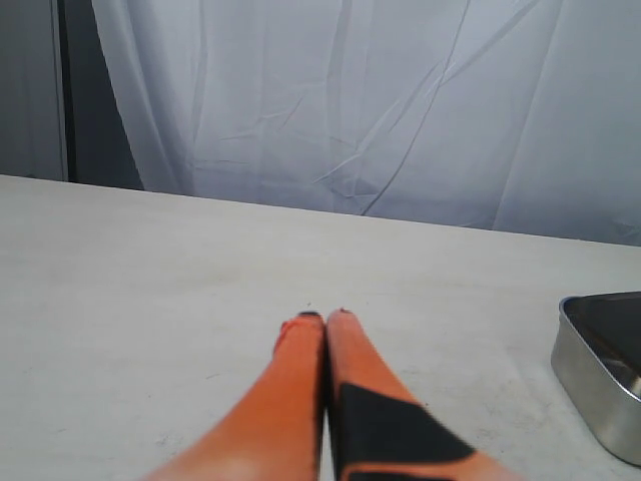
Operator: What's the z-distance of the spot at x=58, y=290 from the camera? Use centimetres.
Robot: around 46.2 centimetres
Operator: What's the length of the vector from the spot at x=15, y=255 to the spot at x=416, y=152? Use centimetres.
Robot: around 54.7 centimetres
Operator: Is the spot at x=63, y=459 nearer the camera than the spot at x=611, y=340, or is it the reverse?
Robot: the spot at x=63, y=459
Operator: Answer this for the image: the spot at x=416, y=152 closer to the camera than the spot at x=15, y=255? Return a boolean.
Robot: false
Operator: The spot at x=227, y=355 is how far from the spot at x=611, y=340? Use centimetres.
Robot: around 36.4 centimetres
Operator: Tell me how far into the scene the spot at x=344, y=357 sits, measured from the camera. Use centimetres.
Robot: around 9.2 centimetres
